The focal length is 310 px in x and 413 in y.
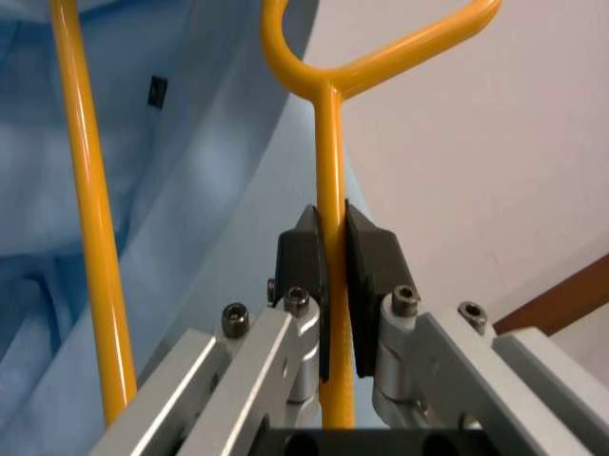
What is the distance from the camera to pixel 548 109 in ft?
1.76

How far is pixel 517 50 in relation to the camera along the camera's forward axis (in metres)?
0.52

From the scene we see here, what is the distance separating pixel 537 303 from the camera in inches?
22.27

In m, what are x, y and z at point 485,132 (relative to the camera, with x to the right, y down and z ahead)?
(0.329, -0.130, 0.545)

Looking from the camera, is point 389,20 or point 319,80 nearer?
point 319,80

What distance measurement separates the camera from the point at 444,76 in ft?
1.75

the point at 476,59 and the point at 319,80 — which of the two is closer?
the point at 319,80

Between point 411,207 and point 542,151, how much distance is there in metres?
0.24

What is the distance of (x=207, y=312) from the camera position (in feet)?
1.61

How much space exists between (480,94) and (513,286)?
27.9 centimetres

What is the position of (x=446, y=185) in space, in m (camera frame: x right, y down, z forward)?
(0.266, -0.061, 0.562)

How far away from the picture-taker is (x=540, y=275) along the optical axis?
1.901 ft

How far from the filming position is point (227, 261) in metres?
0.50

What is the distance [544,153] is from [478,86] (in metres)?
0.15

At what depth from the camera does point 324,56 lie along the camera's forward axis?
1.741 ft

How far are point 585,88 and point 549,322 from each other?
311 mm

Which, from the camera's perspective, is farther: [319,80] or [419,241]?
[419,241]
